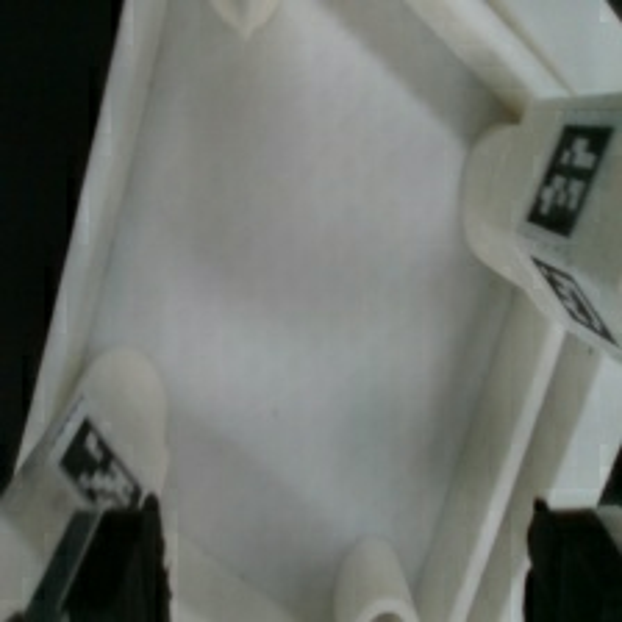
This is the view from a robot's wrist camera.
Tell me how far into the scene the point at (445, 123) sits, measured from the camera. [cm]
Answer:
The camera is 18 cm from the point at (445, 123).
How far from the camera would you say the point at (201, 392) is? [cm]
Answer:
The depth is 18 cm.
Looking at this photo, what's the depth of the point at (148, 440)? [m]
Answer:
0.15 m from the camera.
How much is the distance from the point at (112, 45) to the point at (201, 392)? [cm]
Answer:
That's roughly 8 cm.
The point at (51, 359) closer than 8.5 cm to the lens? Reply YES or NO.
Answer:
NO
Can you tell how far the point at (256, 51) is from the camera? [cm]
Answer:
I'd estimate 17 cm.
